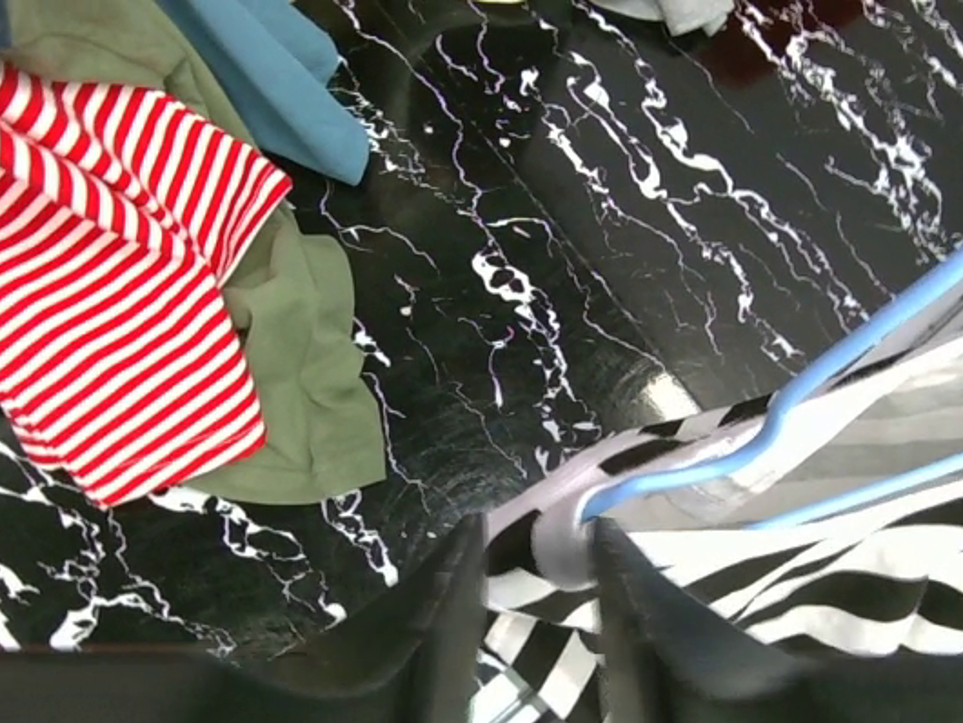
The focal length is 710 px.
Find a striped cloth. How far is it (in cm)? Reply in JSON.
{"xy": [117, 207], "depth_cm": 28.7}
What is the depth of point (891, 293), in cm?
49.7
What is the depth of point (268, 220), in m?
0.36
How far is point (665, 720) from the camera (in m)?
0.06
